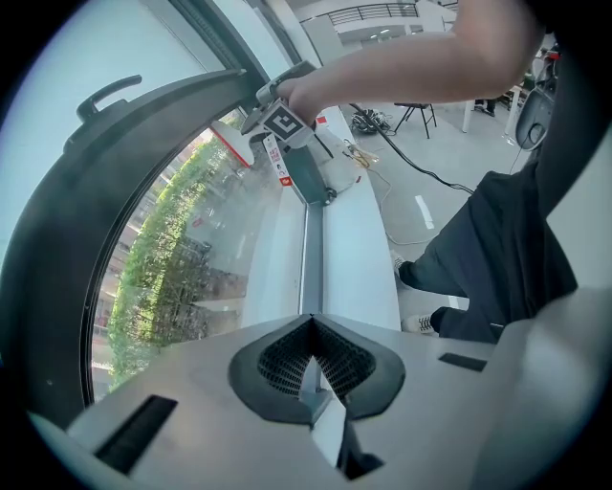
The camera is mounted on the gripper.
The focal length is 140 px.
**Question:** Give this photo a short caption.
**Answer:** Gripper view beside an open window

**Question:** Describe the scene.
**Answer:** A wide fisheye view shows a gripper in front of an open window with a dark frame, with green hedges visible through the glass. A person in dark trousers reaches an arm toward the window, holding a device with a black-and-white square marker near a red-edged blade. Behind them is a bright room with a pale floor, chairs and cables.

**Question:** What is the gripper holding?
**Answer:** It seems to be holding a thin, pale, flat piece between its black ribbed fingers.

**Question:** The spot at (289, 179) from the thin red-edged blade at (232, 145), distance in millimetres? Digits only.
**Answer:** 207

